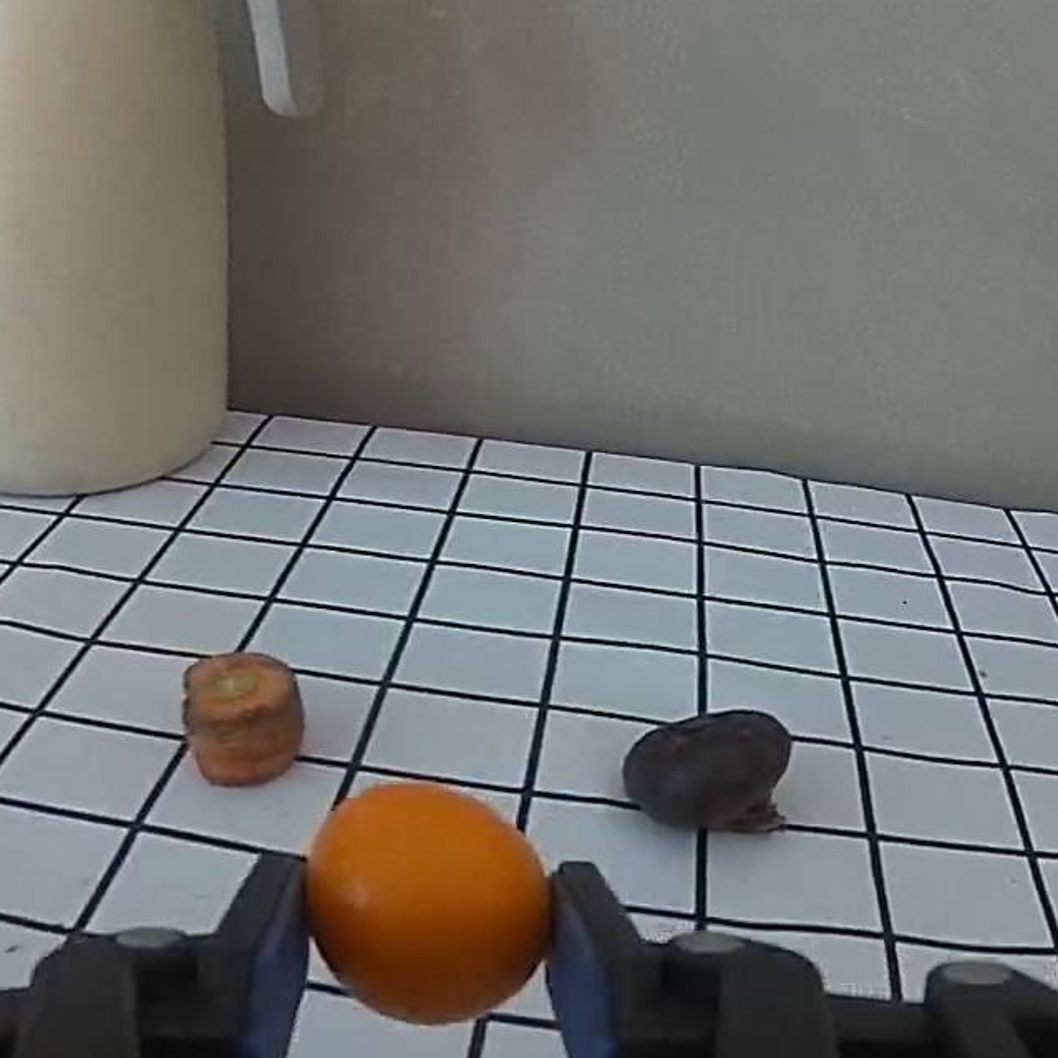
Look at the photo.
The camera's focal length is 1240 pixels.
**Question:** Depth check: which is nearer the camera, the dark wrinkled fruit or the jug? Tell me briefly.
**Answer:** It looks like the dark wrinkled fruit is nearer.

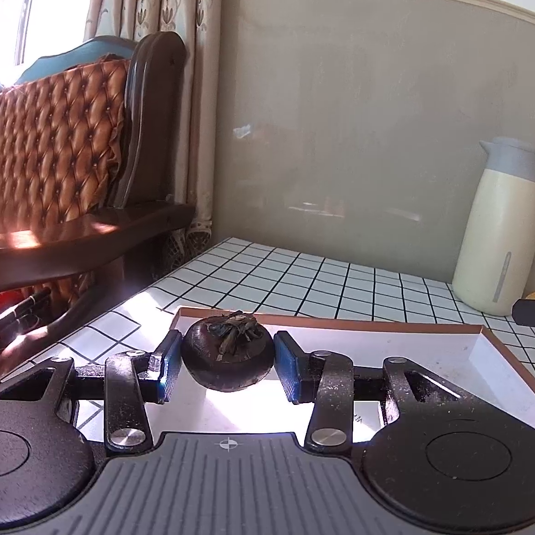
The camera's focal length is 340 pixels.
**Question:** Depth check: which is nearer the camera, the dark fruit at 227,354 or the cream thermos jug? Tell me briefly.
**Answer:** It looks like the dark fruit is nearer.

